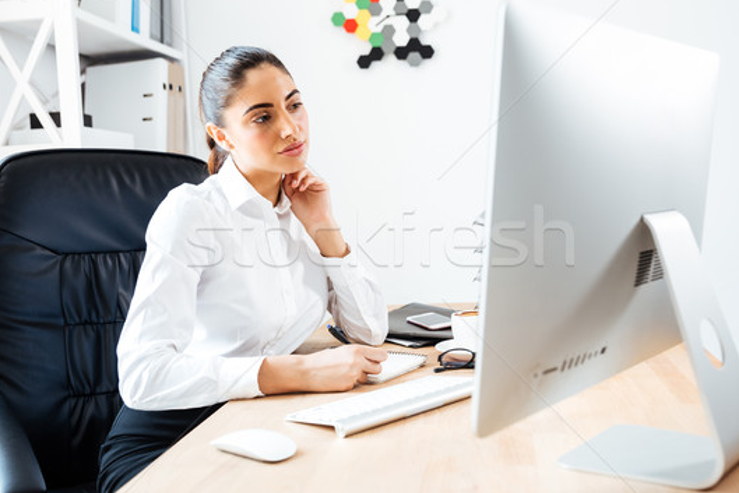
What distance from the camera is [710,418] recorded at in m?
0.63

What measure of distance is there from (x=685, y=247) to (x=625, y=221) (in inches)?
3.7

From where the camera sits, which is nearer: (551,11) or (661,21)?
(551,11)

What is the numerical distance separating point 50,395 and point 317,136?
1496 mm

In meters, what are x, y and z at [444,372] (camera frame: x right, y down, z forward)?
(0.13, 0.22, 1.07)

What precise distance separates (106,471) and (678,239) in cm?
95

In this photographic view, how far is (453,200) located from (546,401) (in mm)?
1733

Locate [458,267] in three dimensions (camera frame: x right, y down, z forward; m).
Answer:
(0.35, 0.08, 2.35)

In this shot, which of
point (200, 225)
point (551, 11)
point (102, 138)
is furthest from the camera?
point (102, 138)

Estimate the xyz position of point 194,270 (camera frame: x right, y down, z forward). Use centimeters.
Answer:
(-33, 4, 113)

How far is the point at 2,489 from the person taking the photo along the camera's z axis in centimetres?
74

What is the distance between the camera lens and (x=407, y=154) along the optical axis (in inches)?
91.4

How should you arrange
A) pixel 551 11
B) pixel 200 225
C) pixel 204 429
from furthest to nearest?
1. pixel 200 225
2. pixel 204 429
3. pixel 551 11

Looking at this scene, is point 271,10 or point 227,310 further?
point 271,10

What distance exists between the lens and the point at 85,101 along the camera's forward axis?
2.17 metres

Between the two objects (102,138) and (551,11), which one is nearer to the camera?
(551,11)

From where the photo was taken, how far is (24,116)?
1.83 m

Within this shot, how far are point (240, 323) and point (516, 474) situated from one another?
26.8 inches

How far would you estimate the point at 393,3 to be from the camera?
7.38 feet

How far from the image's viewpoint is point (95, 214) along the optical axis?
122 centimetres

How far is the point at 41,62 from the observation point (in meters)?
1.94

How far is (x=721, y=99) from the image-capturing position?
2.09 metres

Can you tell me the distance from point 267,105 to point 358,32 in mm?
1155
